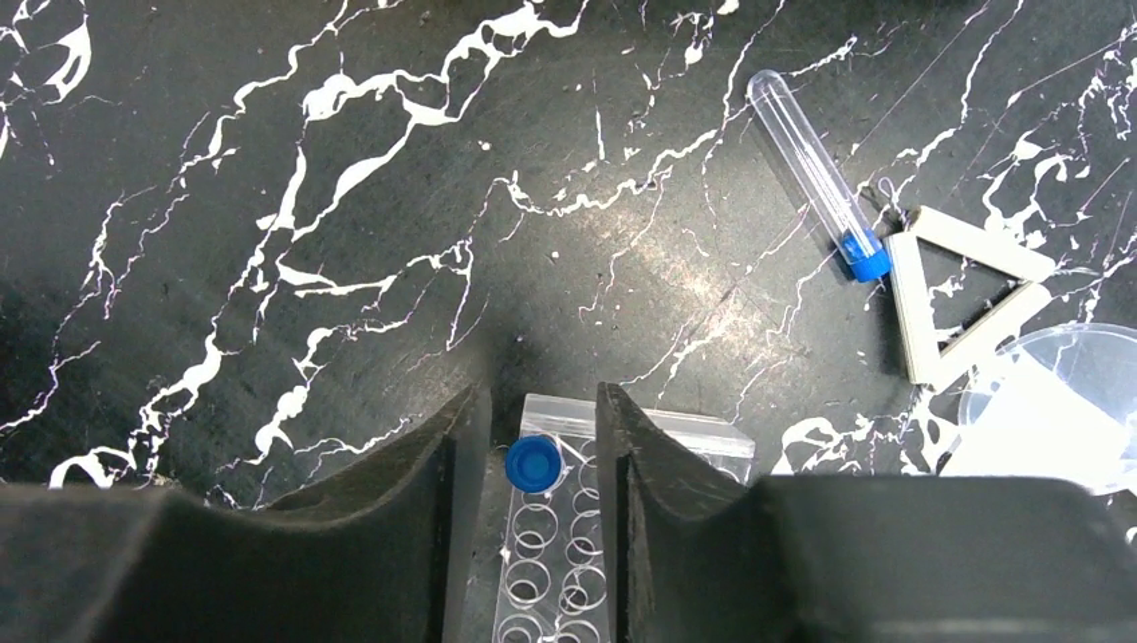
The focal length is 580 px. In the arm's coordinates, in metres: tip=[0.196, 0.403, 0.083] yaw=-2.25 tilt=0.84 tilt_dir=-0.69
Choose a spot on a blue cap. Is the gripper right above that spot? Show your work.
Blue cap: at (534, 465)
Going straight down, the gripper lands at: (545, 368)
Error right in the image: about -0.001 m
Error up in the image: about -0.013 m
Image right, in the arm's axes = (cos(yaw), sin(yaw)) = (cos(-2.25), sin(-2.25)) = (-0.628, -0.778)
Image up, in the arm's axes = (-sin(yaw), cos(yaw)) = (0.778, -0.628)
Move = error right * image right + error up * image up = -0.001 * (-0.628, -0.778) + (-0.013) * (0.778, -0.628) = (-0.009, 0.009) m
New position = tip + move = (0.196, 0.403) + (-0.009, 0.009) = (0.187, 0.412) m
Distance to move = sqrt((-0.009)^2 + 0.009^2) = 0.013 m
Lined up (within 0.02 m)? 0.013 < 0.02, so yes
